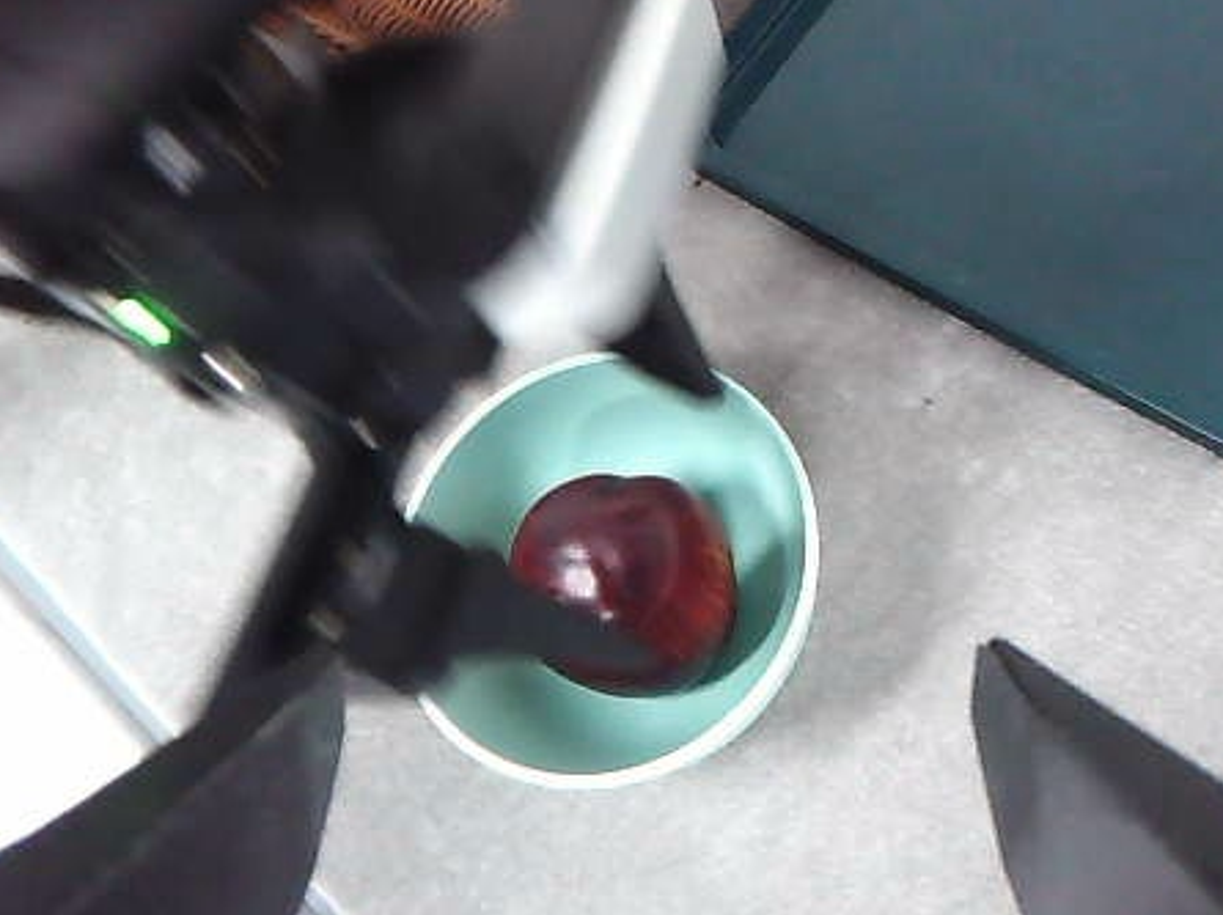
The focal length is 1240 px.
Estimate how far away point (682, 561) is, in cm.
32.5
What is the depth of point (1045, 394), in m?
0.367
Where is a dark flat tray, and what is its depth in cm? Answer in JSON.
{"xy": [1130, 144], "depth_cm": 38.9}
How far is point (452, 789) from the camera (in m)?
0.373
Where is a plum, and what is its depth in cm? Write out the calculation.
Position in the image: (627, 581)
Opposite edges: (583, 478), (677, 671)
Size in pixels = √((677 - 583)² + (671 - 478)²) = 215 px
Actual size ≈ 5.7 cm
Distance = focal length · actual size / size in pixels = 1240 · 5.7 / 215 = 32.9 cm
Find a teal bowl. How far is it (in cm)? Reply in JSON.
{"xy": [779, 515], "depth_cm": 34.9}
